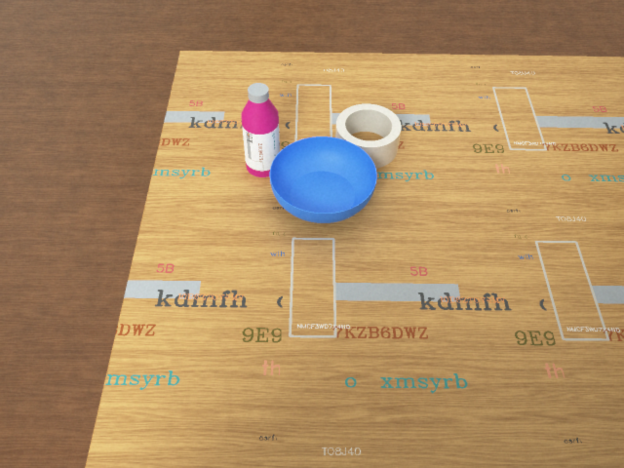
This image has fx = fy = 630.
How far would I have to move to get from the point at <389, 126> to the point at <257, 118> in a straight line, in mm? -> Approx. 237 millimeters
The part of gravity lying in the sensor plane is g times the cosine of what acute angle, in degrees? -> Approx. 51°
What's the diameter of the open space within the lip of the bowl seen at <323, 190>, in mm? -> Approx. 158 millimeters
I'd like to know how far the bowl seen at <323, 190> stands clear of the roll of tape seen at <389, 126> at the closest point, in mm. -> Approx. 5 millimeters
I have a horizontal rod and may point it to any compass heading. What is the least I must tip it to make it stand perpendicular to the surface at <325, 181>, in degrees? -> Approx. 90°
